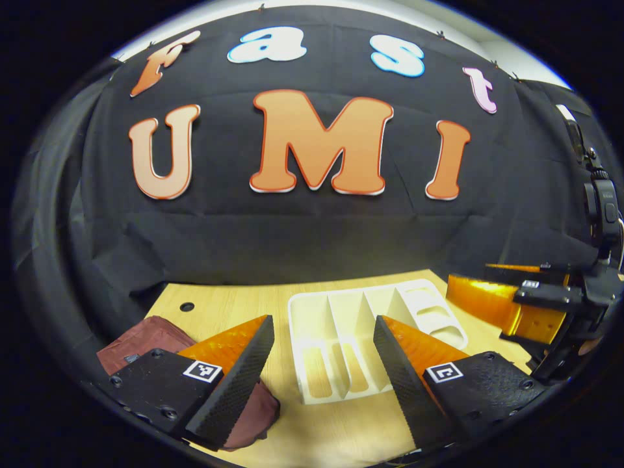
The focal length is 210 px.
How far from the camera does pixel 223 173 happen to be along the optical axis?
49.0cm

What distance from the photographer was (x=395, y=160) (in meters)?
0.502

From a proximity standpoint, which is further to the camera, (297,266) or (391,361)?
(297,266)

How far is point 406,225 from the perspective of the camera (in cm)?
62.2

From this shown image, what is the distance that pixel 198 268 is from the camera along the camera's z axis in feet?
2.106

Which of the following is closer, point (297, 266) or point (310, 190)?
point (310, 190)

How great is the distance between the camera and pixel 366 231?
62.9cm

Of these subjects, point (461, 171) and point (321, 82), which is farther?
point (461, 171)

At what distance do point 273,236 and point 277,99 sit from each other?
17.11 inches

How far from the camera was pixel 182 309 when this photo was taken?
56.0 cm

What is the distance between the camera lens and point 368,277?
2.454ft

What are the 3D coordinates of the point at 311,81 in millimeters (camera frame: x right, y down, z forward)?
(-8, -445, 398)

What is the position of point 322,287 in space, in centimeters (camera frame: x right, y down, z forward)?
(3.5, 21.5, 71.2)

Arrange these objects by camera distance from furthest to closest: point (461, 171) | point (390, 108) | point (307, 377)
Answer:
point (461, 171), point (390, 108), point (307, 377)

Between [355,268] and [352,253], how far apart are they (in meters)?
0.073

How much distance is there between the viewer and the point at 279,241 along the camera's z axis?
61.9cm

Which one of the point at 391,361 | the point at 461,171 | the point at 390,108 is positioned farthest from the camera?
the point at 461,171

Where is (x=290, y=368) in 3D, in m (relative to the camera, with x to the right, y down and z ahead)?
(-0.055, 0.358, 0.394)

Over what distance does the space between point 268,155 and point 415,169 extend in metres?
0.407

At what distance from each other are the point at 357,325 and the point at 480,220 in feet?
2.306

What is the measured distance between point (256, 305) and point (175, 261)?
340 millimetres

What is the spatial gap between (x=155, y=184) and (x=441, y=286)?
3.370 ft

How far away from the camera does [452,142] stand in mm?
487
